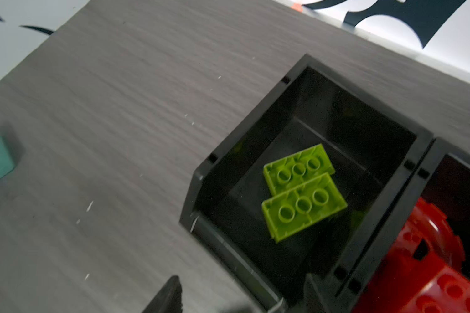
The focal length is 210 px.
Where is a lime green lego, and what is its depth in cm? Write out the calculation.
Position in the image: (294, 209)
Endpoints: (267, 223), (336, 188)
Size in the image = sqrt((336 - 267)^2 + (223 - 188)^2) = 77 px
Real size: about 6.7 cm
Distance = focal length * real size / size in the image = 210 * 6.7 / 77 = 18.3 cm
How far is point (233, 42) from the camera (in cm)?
30.8
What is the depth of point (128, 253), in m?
0.22
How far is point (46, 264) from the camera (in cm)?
21.9
